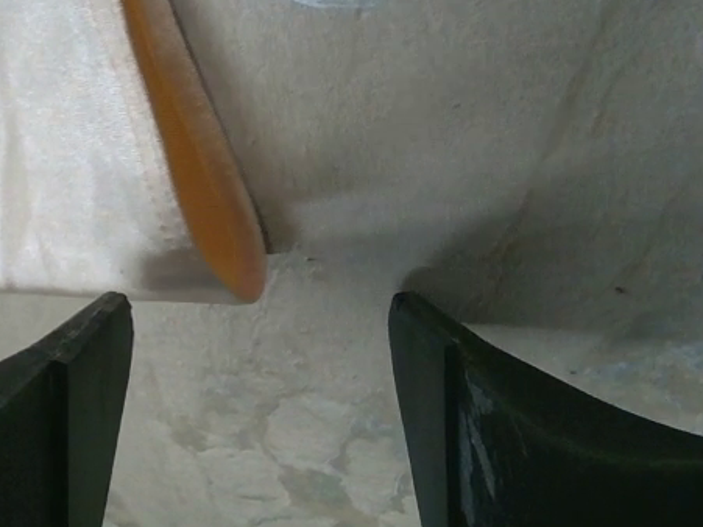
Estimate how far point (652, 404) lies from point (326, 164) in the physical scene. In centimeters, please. roughly 8 centimeters
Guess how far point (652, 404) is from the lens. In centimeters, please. roughly 15 centimeters
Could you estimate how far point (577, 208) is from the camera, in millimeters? roughly 126 millimeters
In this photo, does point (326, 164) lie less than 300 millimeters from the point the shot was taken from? yep
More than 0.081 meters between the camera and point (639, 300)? yep
